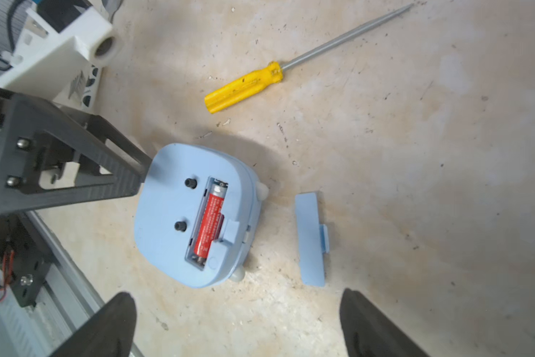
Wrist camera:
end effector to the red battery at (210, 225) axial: 6.2 cm.
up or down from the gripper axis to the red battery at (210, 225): Down.
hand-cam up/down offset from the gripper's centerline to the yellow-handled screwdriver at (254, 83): 5.0 cm up.
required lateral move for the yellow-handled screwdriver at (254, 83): Right.
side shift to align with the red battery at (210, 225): 1.9 cm left.
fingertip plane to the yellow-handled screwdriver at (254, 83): 13.4 cm.
